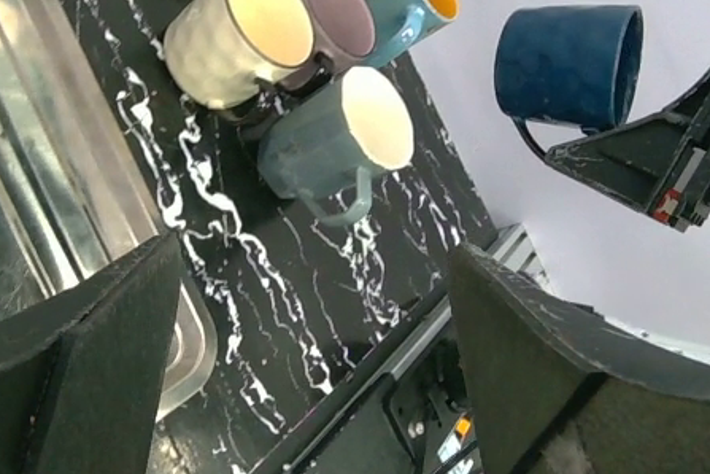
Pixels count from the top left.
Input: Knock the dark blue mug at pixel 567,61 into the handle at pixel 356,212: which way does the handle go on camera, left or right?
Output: Left.
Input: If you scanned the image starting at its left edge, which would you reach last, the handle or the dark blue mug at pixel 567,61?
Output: The dark blue mug.
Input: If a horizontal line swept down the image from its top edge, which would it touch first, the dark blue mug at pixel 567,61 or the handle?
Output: The dark blue mug.
